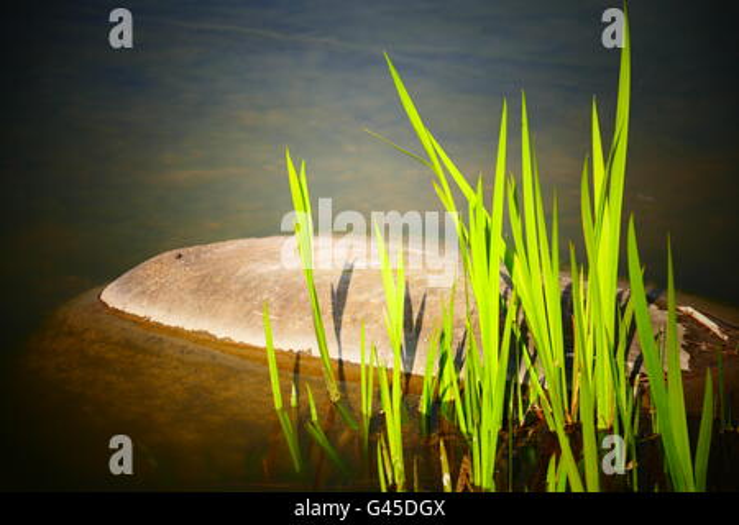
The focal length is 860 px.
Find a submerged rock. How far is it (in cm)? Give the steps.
Position in the image: (278, 281)
Endpoints: (110, 286), (662, 315)
Apparent size = sqrt((662 - 110)^2 + (315 - 286)^2) = 553 px
True size: about 88.6 cm
Depth = focal length * true size / apparent size = 860 * 88.6 / 553 = 137.8 cm
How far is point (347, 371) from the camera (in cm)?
119.5
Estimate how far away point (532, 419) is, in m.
1.038
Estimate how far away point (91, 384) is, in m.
1.201
